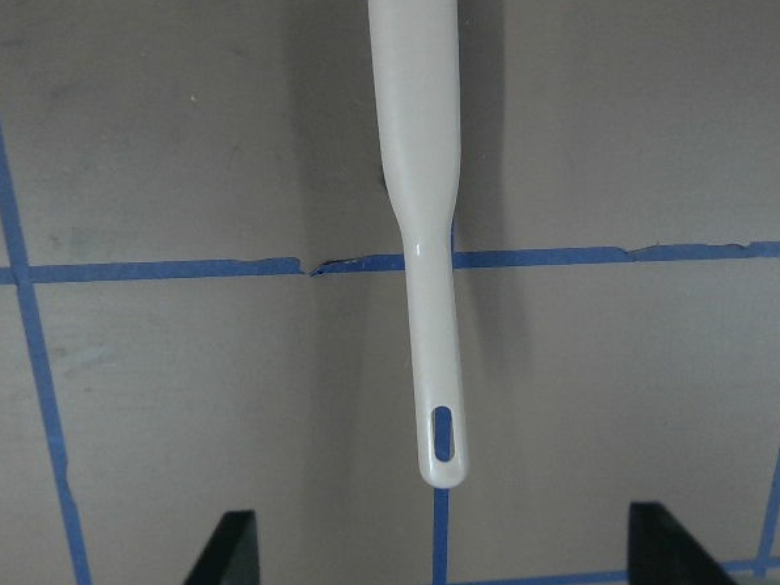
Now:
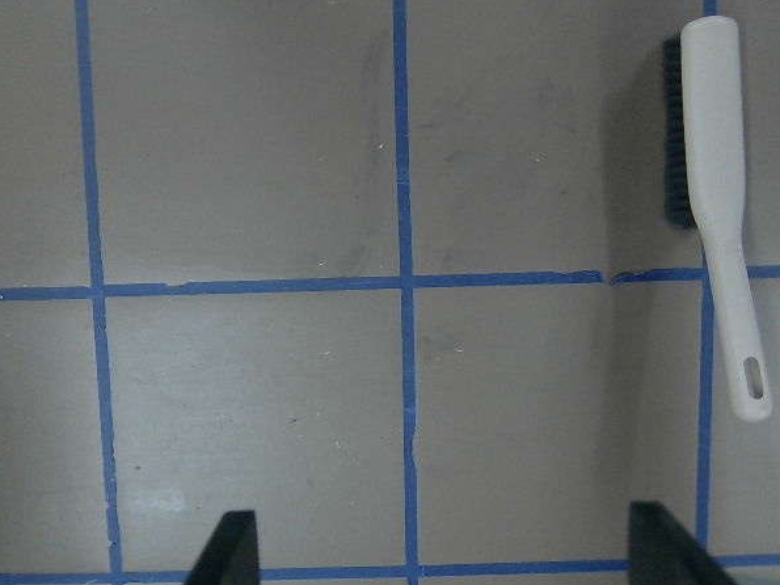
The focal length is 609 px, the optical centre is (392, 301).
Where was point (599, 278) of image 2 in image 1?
[298, 268]
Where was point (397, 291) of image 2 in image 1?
[10, 288]
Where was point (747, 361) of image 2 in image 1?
[437, 411]
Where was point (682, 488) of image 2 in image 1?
[415, 515]
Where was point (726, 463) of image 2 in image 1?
[469, 486]
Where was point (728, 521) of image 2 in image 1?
[470, 547]
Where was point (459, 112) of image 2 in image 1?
[62, 20]
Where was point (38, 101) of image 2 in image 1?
out of view
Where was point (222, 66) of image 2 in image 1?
out of view
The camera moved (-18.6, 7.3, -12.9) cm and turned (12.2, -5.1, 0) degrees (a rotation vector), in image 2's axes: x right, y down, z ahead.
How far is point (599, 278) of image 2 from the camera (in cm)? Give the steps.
In image 1: (298, 268)
Lens distortion: small
With the camera's turn undone = (298, 268) rotated by (-12.2, 5.1, 0) degrees = (352, 398)
Parallax in x = 352 − 599 = -247 px
Pixels from centre = 352 − 392 = -40 px
Depth = (focal length × move right − pixels from centre × move ahead) ÷ parallax = (609 × (-18.6) − (-40) × (-12.9)) ÷ (-247) = (-11327.4 − 516) ÷ (-247) = -11843.4 ÷ (-247) = 47.9 cm
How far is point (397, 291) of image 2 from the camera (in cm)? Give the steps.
In image 1: (10, 288)
Lens distortion: small
With the camera's turn undone = (10, 288) rotated by (-12.2, 5.1, 0) degrees = (76, 417)
Parallax in x = 76 − 397 = -321 px
Pixels from centre = 76 − 392 = -316 px
Depth = (focal length × move right − pixels from centre × move ahead) ÷ parallax = (609 × (-18.6) − (-316) × (-12.9)) ÷ (-321) = (-11327.4 − 4076.4) ÷ (-321) = -15403.8 ÷ (-321) = 48.0 cm
